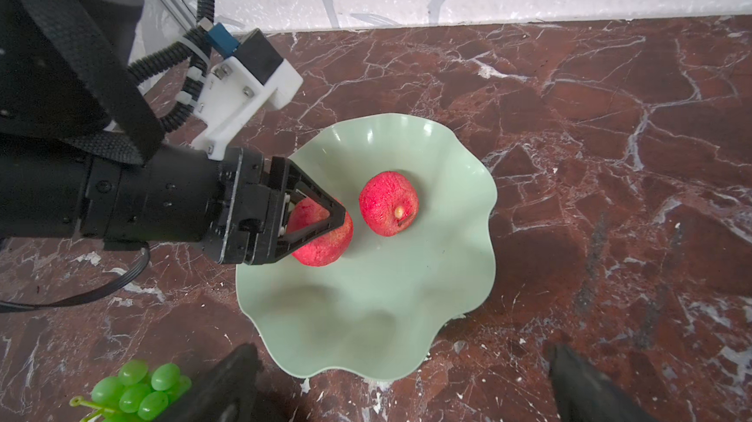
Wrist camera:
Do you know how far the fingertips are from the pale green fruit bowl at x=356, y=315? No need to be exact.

That's about 7 inches.

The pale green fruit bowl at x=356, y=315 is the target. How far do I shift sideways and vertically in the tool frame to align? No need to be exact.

Shift 1 inch to the left and 5 inches down.

